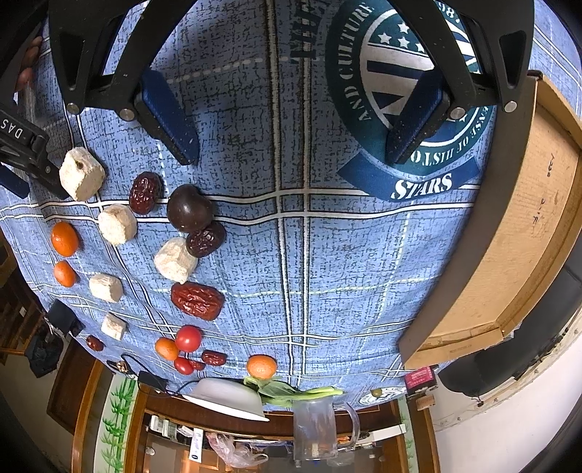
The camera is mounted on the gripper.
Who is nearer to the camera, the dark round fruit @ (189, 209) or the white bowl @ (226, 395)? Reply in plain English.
Pretty sure it's the dark round fruit.
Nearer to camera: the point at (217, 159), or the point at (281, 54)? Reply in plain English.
The point at (281, 54) is nearer the lens.
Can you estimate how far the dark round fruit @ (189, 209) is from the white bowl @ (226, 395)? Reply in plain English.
It's about 30.3 centimeters.
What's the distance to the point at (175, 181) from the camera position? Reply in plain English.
Approximately 11.7 centimeters.
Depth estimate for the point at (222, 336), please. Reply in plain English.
Maybe 21.5 centimeters.
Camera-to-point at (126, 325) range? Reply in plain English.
22.2 centimeters.
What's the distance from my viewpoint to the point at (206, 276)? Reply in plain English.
The camera is 16.1 centimeters from the point at (206, 276).
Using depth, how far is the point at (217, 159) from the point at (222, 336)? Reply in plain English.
roughly 19.1 centimeters
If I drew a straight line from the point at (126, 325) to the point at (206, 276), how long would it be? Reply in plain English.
I get 19.8 centimeters.
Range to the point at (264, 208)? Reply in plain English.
Somewhere near 12.8 centimeters.
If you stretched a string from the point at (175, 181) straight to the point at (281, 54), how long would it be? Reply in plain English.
Roughly 9.0 centimeters in a straight line.
